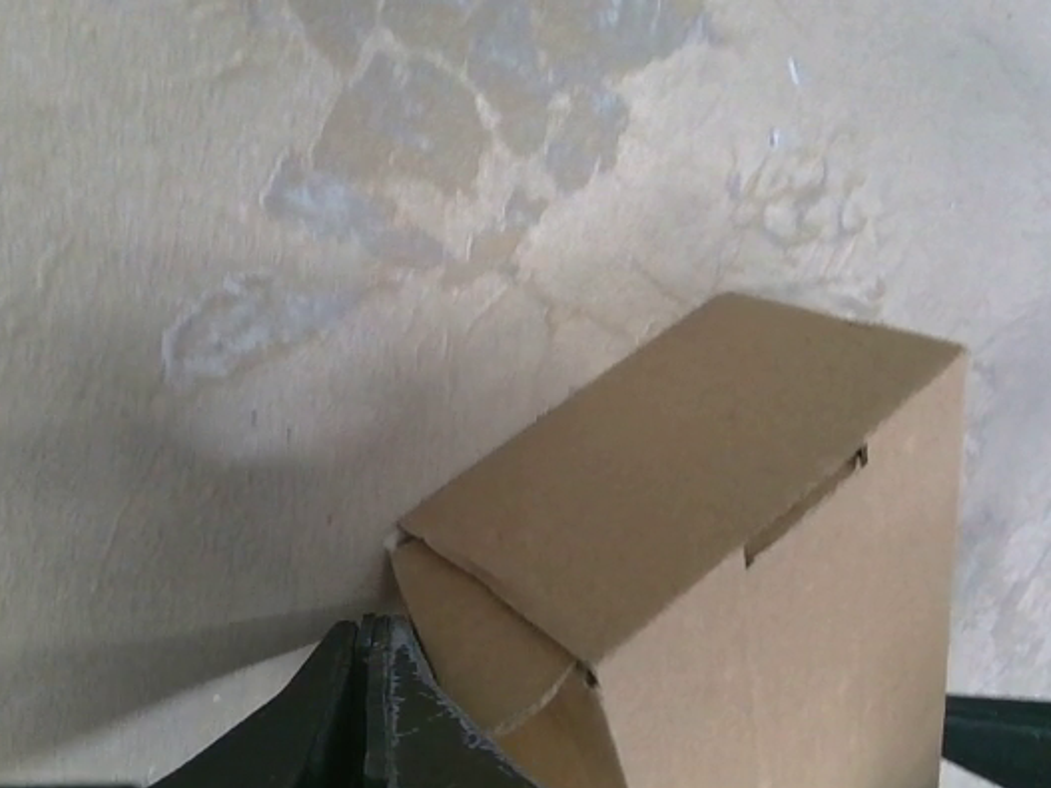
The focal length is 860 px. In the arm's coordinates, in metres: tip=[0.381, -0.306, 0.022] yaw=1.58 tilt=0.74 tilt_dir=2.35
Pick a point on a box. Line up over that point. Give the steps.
Box: at (671, 573)
Where the gripper would land: (372, 626)
Offset right in the picture ~ 0.029 m
Offset up in the picture ~ 0.018 m
Picture right, in the arm's axes = (cos(yaw), sin(yaw)) = (cos(1.58), sin(1.58)) = (-0.009, 1.000)
Picture up, in the arm's axes = (-sin(yaw), cos(yaw)) = (-1.000, -0.009)
Move = offset right * picture right + offset up * picture up = 0.029 * (-0.009, 1.000) + 0.018 * (-1.000, -0.009) = (-0.018, 0.029) m
New position = tip + move = (0.381, -0.306) + (-0.018, 0.029) = (0.363, -0.277) m
Distance to move = sqrt((-0.018)**2 + 0.029**2) = 0.034 m
Lined up already (within 0.02 m)? 0.034 >= 0.02, so no
